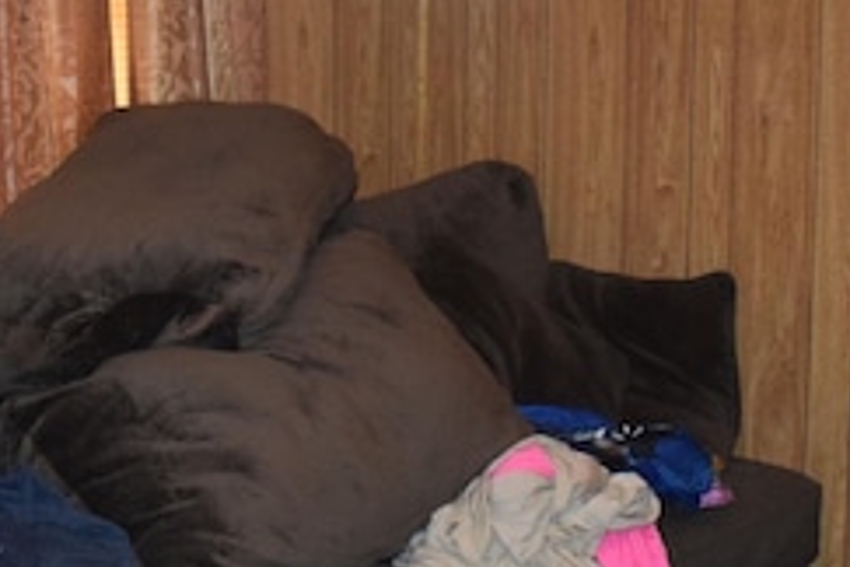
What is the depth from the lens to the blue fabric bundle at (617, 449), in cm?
327.3
